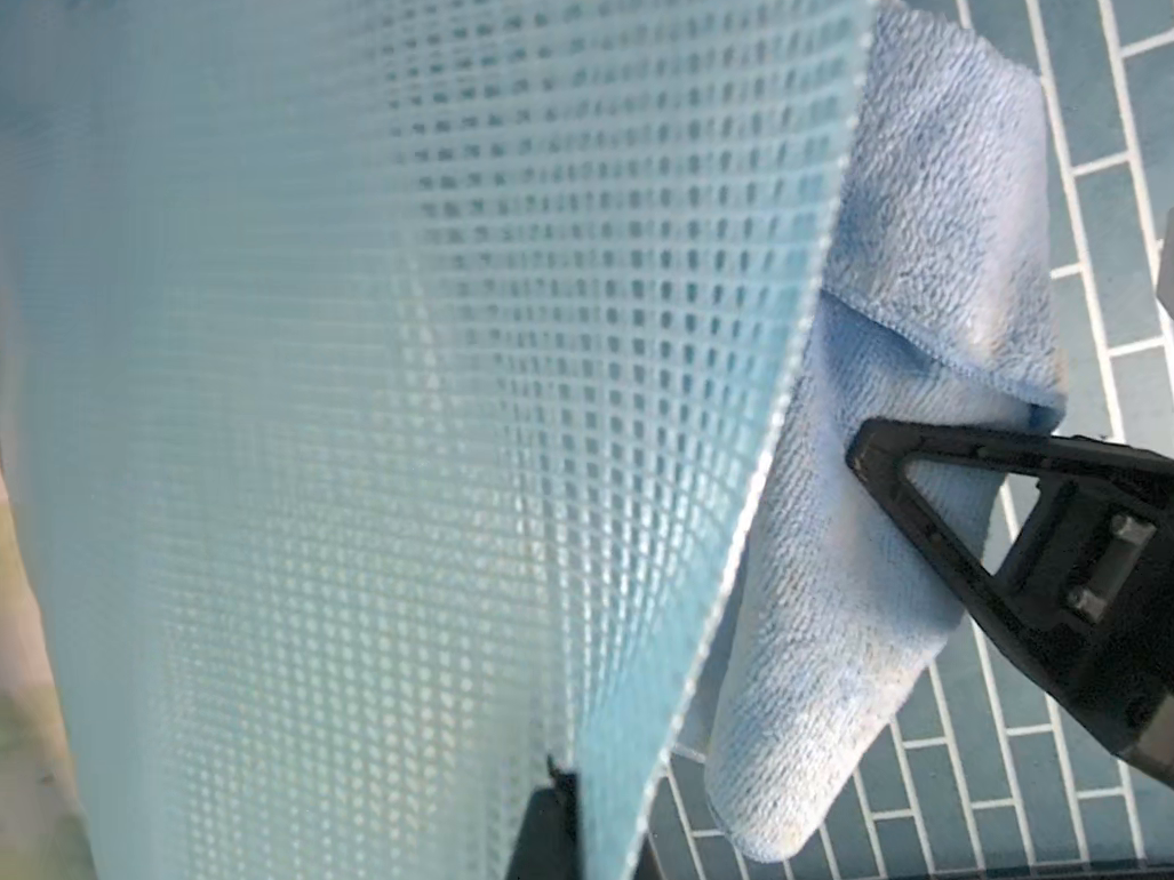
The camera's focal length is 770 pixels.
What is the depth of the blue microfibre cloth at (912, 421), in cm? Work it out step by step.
Physical span ≈ 22.6 cm
Edges: (797, 850), (1010, 61)
Span in the image = √((1010 − 797)² + (850 − 61)²) = 817 px
Distance from the camera = focal length × physical span ÷ span in the image = 770 × 22.6 ÷ 817 = 21.3 cm
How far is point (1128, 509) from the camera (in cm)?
20.8
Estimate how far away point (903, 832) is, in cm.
67.2
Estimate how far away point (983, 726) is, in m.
0.635
